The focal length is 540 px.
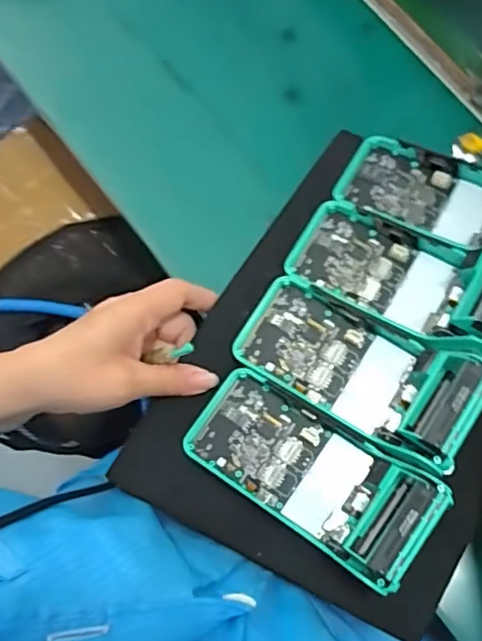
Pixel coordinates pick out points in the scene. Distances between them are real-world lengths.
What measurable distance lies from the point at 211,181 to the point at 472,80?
24.7 cm

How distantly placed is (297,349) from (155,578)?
18.7 cm

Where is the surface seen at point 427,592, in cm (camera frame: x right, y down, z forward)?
(12.9, 19.0, 33.1)

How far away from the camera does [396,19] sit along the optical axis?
545mm

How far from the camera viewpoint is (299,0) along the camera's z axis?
1.893 ft

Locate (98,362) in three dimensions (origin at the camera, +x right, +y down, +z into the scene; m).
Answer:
(-0.087, 0.032, 0.369)

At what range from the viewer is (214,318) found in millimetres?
420

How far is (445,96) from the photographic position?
1.708ft

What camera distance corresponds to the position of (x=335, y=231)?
17.16 inches

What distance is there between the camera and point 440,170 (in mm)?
446

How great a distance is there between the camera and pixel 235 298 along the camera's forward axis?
42.4cm

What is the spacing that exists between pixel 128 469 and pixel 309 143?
0.327m

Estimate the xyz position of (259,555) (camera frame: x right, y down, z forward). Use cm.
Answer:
(1.2, 16.7, 35.9)

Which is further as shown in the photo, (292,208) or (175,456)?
(292,208)

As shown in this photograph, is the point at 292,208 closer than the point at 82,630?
No

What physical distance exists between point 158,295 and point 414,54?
1.109 ft

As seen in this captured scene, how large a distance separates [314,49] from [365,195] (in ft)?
0.581

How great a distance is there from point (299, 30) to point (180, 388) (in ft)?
1.200

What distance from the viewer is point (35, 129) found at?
74.1cm

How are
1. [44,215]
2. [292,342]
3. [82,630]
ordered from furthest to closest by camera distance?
[44,215]
[292,342]
[82,630]

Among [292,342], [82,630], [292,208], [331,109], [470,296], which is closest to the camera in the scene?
[82,630]

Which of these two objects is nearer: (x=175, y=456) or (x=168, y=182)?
(x=175, y=456)

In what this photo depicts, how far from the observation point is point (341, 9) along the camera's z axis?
56.6 centimetres
